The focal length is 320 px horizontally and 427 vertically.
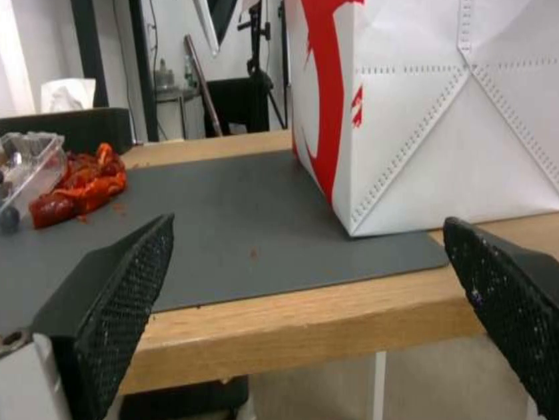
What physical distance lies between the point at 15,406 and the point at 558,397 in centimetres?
11.3

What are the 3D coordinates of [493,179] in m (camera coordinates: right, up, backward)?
(0.169, 0.018, -0.252)

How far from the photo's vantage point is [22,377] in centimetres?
6.2

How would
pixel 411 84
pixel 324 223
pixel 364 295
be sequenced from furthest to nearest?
pixel 324 223 → pixel 411 84 → pixel 364 295

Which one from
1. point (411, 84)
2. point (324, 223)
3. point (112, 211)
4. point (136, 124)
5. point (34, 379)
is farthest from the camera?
point (136, 124)

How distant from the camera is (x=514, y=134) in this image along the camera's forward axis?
246mm

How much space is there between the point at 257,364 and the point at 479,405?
1.25 metres

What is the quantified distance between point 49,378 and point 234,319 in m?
0.12

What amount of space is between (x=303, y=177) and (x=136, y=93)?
110.5cm

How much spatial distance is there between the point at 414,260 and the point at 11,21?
90.5 cm

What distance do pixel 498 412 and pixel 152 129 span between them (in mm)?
1558

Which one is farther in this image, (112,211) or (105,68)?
(105,68)

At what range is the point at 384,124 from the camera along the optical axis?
236mm

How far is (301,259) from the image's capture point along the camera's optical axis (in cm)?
23.5

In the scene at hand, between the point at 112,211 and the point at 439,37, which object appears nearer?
the point at 439,37

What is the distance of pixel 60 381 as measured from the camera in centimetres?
7.0

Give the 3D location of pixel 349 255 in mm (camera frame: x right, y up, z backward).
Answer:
(51, -25, -233)

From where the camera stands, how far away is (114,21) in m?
1.08

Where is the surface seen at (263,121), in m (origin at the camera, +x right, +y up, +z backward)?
(-0.114, 0.481, -2.318)

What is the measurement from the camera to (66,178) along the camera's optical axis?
391 millimetres

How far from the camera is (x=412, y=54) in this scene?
22.7cm

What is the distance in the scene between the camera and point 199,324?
181 mm

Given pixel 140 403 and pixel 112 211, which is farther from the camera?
pixel 140 403
